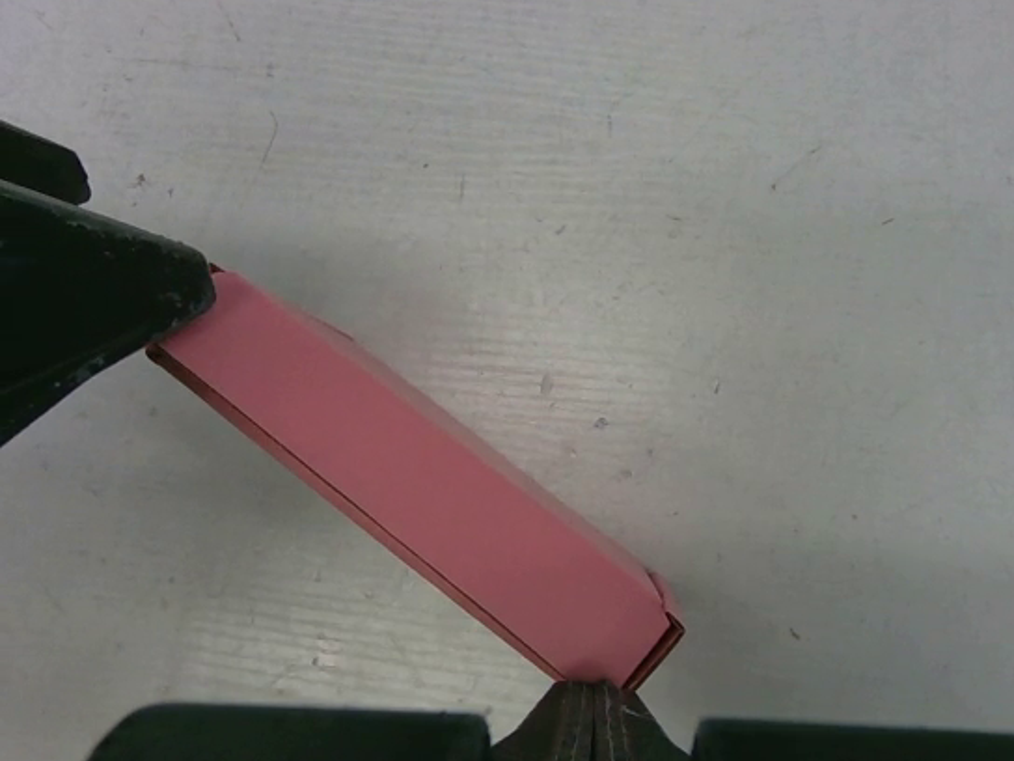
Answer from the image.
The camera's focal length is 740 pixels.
Q1. How long is the pink-red paper box in actual size?
A1. About 4.6 inches.

Q2. Looking at the picture, what's the actual width of the pink-red paper box?
A2. About 1.1 inches.

